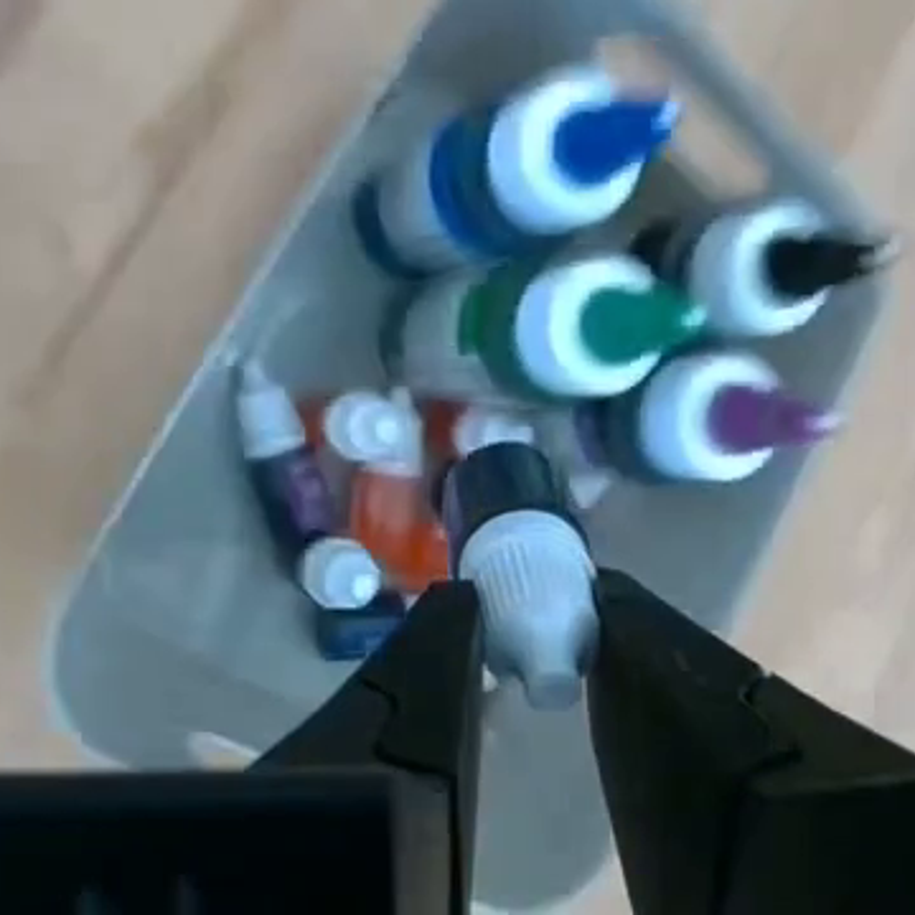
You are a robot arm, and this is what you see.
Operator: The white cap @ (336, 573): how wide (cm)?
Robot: 2.1 cm
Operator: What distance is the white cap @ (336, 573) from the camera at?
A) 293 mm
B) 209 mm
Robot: B) 209 mm
